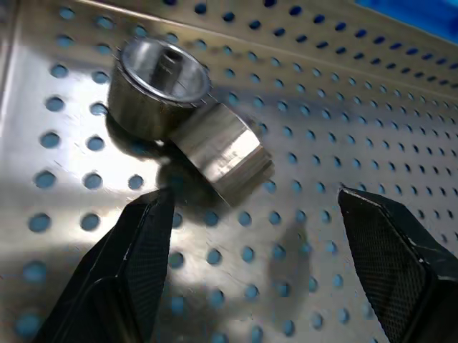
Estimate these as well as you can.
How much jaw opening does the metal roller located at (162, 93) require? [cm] 3.7
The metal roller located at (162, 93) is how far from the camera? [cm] 9.5
